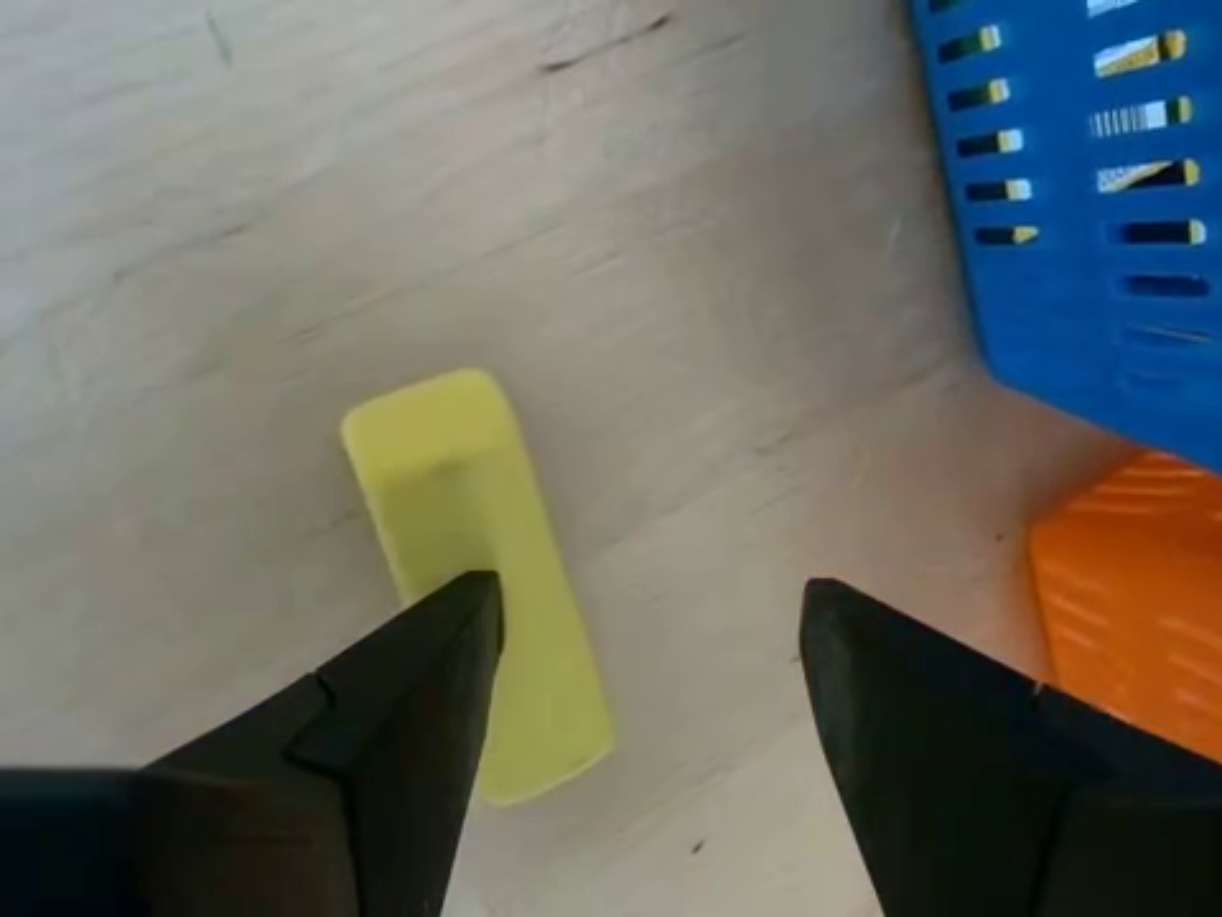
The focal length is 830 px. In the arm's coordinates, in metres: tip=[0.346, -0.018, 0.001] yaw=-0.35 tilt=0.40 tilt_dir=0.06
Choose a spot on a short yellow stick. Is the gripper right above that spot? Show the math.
Short yellow stick: at (530, 625)
Going straight down, the gripper lands at: (604, 580)
Gap right in the image: about -0.014 m
Gap up in the image: about -0.003 m
Image right, in the arm's axes = (cos(yaw), sin(yaw)) = (cos(-0.35), sin(-0.35)) = (0.939, -0.343)
Image up, in the arm's axes = (-sin(yaw), cos(yaw)) = (0.343, 0.939)
Move = gap right * image right + gap up * image up = -0.014 * (0.939, -0.343) + (-0.003) * (0.343, 0.939) = (-0.014, 0.002) m
Target = tip + move = (0.346, -0.018) + (-0.014, 0.002) = (0.332, -0.016) m
Length of the move = sqrt((-0.014)^2 + 0.002^2) = 0.014 m
Lined up (within 0.02 m)? 0.014 < 0.02, so yes
